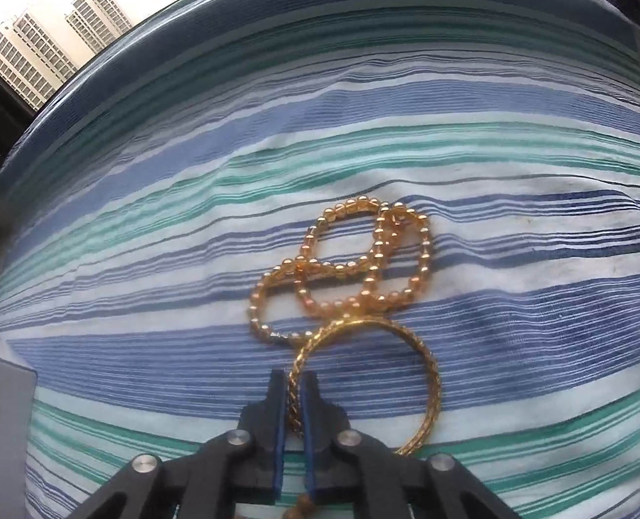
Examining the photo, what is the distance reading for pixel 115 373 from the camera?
0.160 m

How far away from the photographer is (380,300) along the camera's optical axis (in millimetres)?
139

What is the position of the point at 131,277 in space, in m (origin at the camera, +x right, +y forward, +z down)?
(-0.141, 0.197, 0.010)

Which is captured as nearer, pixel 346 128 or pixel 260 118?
pixel 346 128

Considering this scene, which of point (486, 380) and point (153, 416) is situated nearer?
point (486, 380)

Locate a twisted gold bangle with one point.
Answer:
(431, 376)

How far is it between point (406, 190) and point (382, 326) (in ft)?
0.265

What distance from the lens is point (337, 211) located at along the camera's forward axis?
172mm

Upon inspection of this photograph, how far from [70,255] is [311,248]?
277 mm

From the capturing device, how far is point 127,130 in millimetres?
340

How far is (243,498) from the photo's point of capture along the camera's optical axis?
0.182 feet

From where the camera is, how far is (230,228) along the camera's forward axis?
0.625 ft

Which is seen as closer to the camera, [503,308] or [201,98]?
[503,308]

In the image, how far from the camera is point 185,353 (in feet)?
0.507

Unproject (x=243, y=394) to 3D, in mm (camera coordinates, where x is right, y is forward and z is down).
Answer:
(-37, 136, 66)

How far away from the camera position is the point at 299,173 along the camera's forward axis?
0.199 meters

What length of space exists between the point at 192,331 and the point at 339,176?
5.16 inches

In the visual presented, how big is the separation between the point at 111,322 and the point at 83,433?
9.1 centimetres
